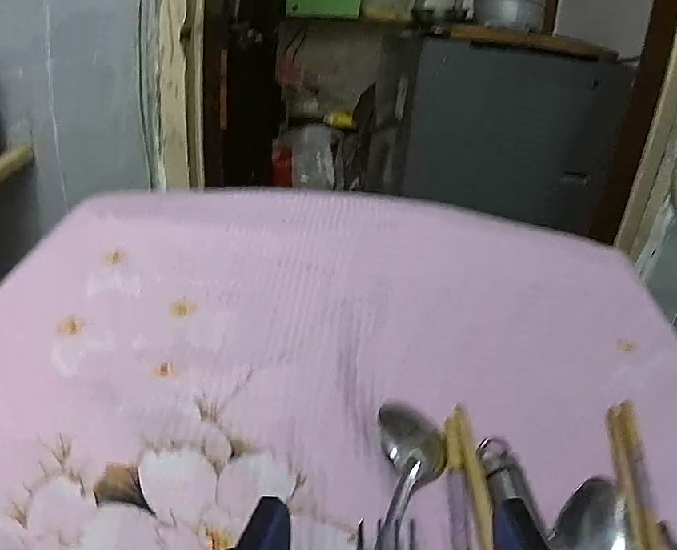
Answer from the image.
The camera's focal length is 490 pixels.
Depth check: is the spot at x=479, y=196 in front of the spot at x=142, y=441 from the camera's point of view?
no

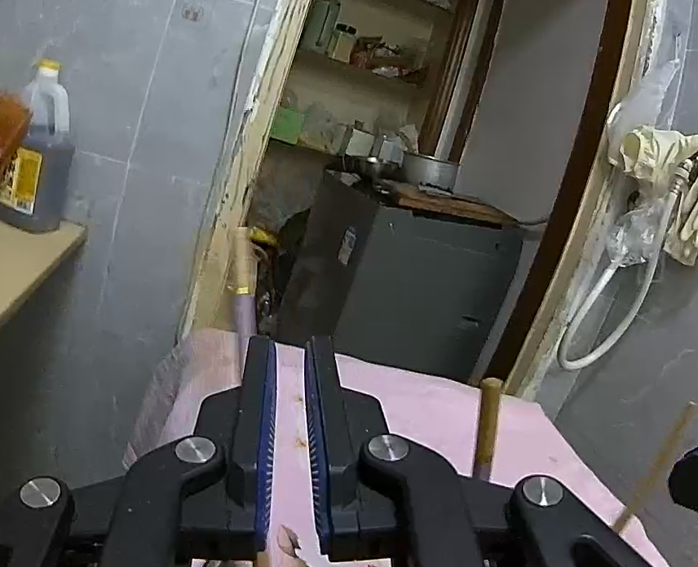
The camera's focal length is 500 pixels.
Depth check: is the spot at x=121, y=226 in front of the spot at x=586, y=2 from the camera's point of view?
yes

